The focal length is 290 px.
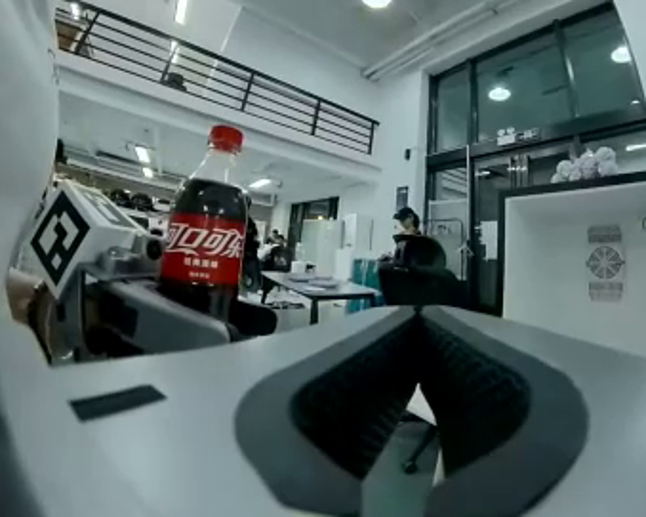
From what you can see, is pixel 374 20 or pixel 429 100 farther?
pixel 429 100

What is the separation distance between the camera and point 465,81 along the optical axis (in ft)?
11.596

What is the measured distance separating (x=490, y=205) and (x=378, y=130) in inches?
106.34

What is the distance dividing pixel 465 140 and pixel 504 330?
4.430 m

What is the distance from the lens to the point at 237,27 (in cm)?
356.4

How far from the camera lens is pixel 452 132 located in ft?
12.633

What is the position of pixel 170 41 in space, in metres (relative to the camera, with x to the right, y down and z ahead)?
(-2.375, -2.740, 3.319)

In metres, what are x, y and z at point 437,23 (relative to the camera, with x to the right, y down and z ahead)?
(1.525, -3.495, 3.129)

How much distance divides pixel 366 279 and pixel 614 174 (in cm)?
390.5

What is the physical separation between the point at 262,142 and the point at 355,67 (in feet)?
7.442

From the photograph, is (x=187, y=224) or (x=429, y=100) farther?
(x=429, y=100)

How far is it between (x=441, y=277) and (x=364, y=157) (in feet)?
13.467

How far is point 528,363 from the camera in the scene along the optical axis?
6.3 centimetres

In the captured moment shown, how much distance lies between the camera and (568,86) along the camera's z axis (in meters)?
2.139

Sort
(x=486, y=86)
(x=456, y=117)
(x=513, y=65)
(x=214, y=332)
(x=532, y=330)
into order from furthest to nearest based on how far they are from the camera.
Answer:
(x=456, y=117)
(x=486, y=86)
(x=513, y=65)
(x=214, y=332)
(x=532, y=330)

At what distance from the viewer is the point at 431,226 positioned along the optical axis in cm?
422.6

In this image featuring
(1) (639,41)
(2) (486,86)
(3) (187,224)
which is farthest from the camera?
(2) (486,86)

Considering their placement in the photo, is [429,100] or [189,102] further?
[429,100]

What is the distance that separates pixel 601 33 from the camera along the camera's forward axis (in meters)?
1.605

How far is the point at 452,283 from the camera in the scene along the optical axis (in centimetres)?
118.0

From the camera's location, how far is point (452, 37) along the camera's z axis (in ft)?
10.579

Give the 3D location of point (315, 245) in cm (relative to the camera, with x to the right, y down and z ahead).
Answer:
(-16.1, -26.8, 617.5)

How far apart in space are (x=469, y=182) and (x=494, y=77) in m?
1.707
